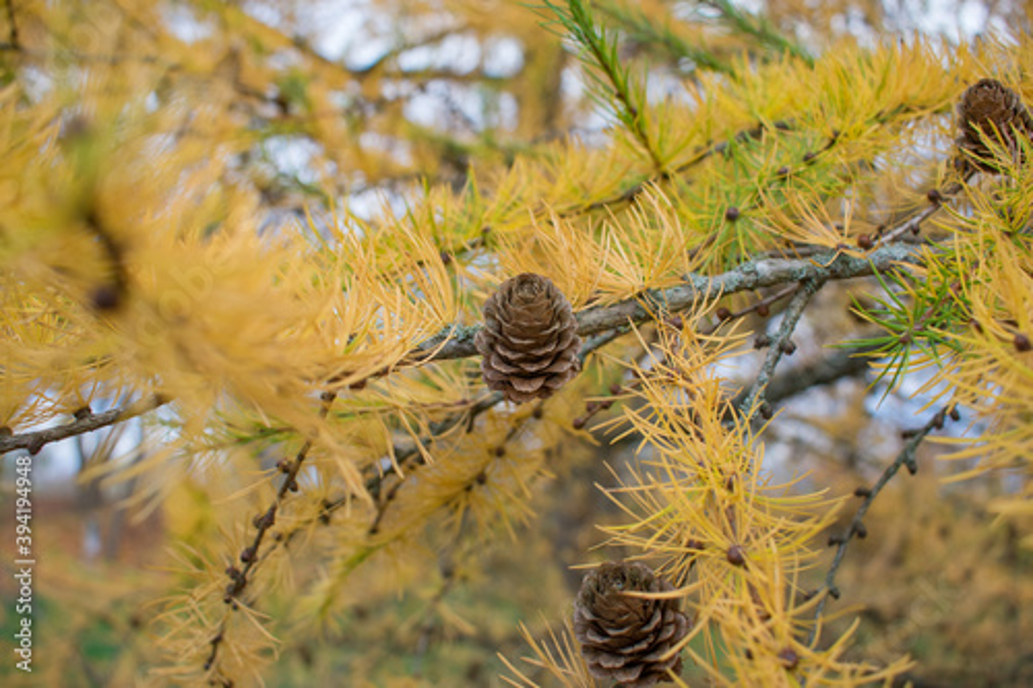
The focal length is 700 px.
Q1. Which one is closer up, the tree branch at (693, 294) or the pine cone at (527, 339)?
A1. the pine cone

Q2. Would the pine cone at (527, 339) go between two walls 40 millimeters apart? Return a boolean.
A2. true

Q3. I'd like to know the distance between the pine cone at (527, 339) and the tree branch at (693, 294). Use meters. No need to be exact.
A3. 0.06 meters

